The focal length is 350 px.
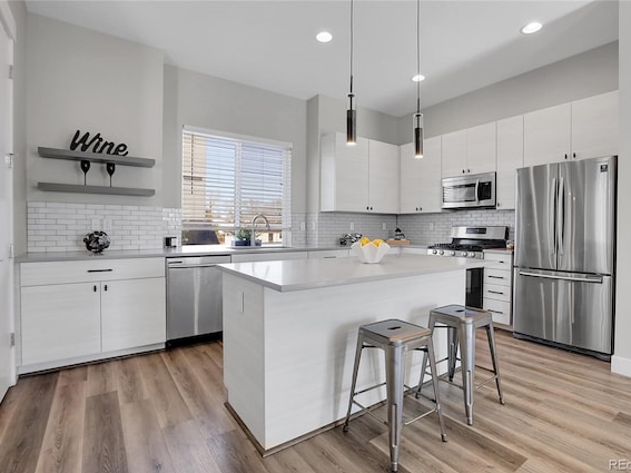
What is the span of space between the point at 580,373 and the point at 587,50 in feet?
10.7

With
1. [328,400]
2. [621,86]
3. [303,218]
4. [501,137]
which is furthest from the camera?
[303,218]

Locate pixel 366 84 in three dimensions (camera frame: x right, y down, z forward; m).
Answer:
(0.67, -1.97, 4.47)

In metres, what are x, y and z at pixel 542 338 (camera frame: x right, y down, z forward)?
(2.23, 1.00, 3.34)

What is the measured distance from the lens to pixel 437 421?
6.75 feet

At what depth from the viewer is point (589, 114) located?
11.1ft

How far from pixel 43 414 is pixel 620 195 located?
436 cm

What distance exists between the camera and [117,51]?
11.4ft

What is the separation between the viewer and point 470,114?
472cm

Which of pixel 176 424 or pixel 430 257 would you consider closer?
pixel 176 424

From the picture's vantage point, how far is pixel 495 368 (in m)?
2.21

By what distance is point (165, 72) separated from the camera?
3.98m

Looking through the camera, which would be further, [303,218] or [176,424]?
[303,218]

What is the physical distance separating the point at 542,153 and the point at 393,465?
361cm

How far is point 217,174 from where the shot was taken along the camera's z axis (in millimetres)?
4421

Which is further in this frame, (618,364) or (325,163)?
(325,163)

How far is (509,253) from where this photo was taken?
3749 millimetres

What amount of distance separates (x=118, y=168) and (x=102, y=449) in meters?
2.60

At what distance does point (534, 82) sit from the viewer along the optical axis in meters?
4.04

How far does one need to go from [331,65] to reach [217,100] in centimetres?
145

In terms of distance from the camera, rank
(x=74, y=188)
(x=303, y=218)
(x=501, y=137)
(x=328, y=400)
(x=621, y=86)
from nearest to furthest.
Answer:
(x=328, y=400), (x=621, y=86), (x=74, y=188), (x=501, y=137), (x=303, y=218)

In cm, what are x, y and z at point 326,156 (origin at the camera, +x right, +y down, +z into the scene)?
(16, -111, 479)

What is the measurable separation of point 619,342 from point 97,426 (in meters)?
3.76
